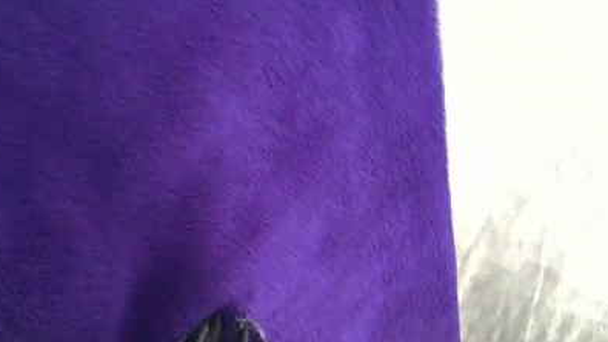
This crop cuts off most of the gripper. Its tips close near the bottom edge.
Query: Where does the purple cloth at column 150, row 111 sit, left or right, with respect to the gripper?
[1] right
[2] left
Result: [2] left
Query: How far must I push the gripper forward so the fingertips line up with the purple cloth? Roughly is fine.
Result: 18 mm
